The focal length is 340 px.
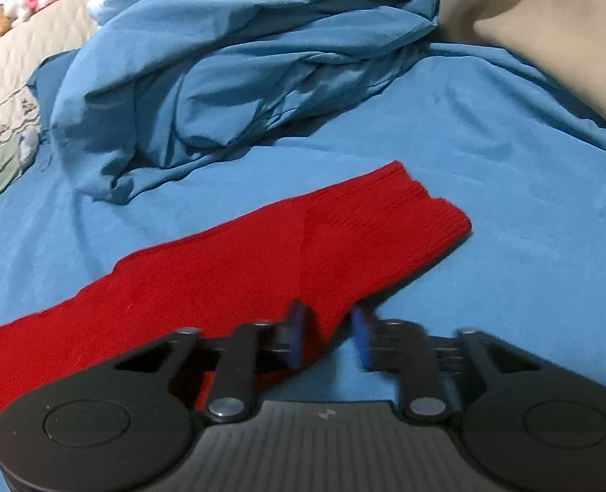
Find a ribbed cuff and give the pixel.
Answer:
(430, 215)

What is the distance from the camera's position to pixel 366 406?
6.2 cm

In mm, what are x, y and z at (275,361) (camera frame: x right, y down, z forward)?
(-8, 33, 96)

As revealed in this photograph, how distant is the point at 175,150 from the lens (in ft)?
1.086

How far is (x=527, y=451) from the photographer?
0.135 feet

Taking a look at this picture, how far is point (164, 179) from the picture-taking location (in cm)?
32.1

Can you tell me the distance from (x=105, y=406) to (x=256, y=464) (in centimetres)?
3.4

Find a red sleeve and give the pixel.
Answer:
(274, 246)

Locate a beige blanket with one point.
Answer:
(572, 22)

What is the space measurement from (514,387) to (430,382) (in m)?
0.019

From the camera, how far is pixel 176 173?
12.83 inches

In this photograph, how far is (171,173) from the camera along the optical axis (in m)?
0.323

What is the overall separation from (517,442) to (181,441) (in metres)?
0.059

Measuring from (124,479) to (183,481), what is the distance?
1.0 cm

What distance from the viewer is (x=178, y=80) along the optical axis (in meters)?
0.320

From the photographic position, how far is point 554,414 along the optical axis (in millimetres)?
47

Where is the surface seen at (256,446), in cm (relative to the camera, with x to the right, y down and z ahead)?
(-0.9, 3.5, 5.2)
